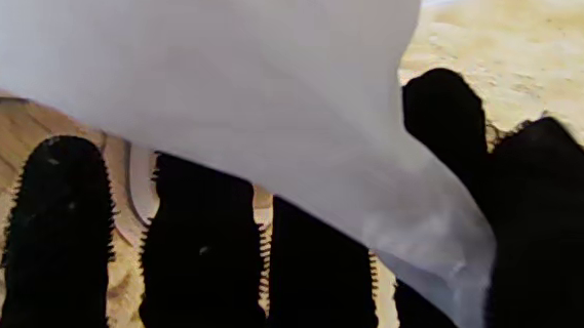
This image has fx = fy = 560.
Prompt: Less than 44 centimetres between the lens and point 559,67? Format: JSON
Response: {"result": true}

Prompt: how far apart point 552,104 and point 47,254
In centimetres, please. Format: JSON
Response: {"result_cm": 37.2}

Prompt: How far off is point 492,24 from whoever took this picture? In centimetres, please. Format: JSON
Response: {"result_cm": 26.2}

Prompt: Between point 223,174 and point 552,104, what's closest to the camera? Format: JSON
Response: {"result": "point 223,174"}

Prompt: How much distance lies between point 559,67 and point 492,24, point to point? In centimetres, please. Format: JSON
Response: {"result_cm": 8.1}

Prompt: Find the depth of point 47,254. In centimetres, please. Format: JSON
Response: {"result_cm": 10.5}

